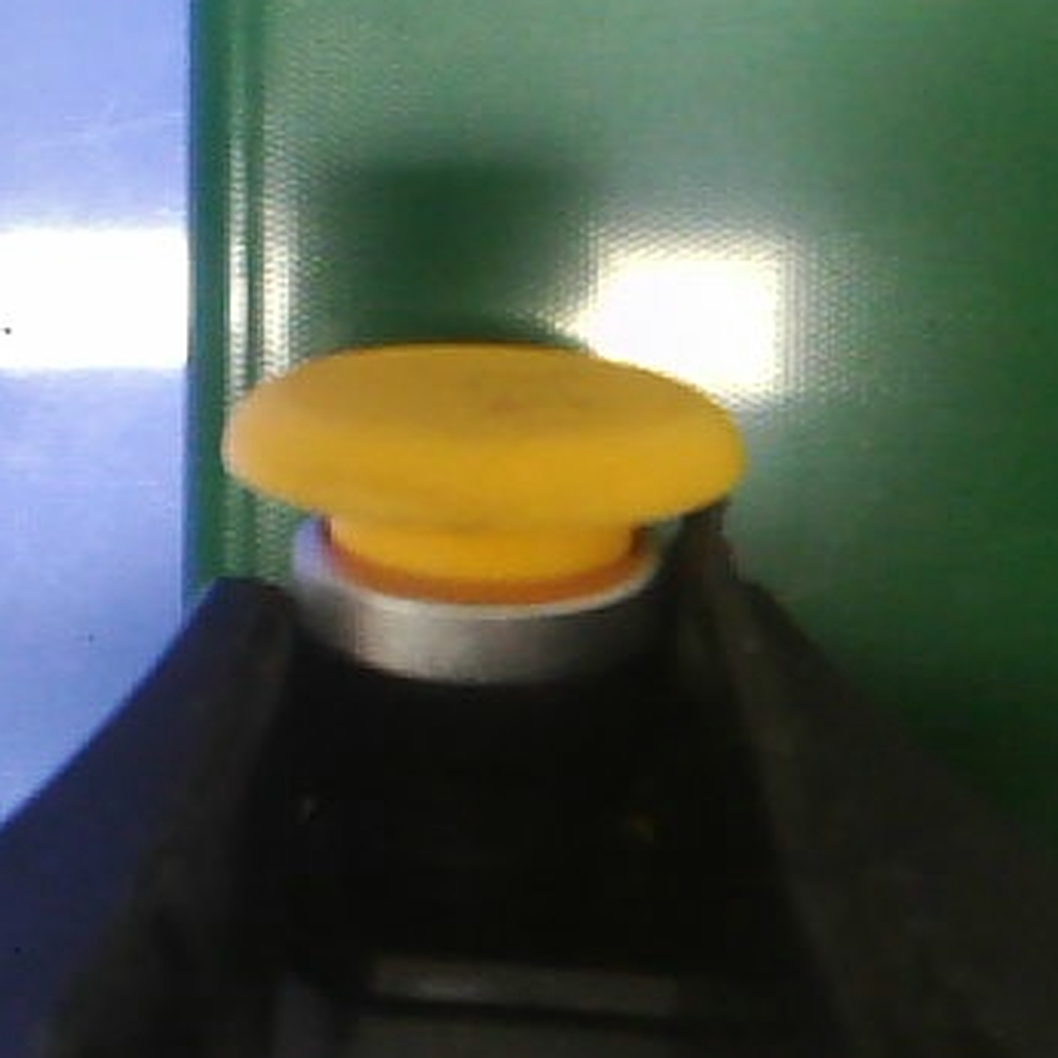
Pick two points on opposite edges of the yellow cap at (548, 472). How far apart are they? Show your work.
Physical span ≈ 4.0 cm
Endpoints: (231, 472), (740, 472)
Apparent span = 740 − 231 = 509 px
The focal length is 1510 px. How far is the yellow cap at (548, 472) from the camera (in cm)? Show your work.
Depth = focal length × physical span ÷ apparent span = 1510 × 4.0 ÷ 509 = 11.9 cm
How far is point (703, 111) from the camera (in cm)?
15.8
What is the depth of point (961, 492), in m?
0.161
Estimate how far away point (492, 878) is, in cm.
11.1
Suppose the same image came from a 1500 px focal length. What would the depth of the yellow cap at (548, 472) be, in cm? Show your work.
Depth = focal length × physical span ÷ apparent span = 1500 × 4.0 ÷ 509 = 11.8 cm
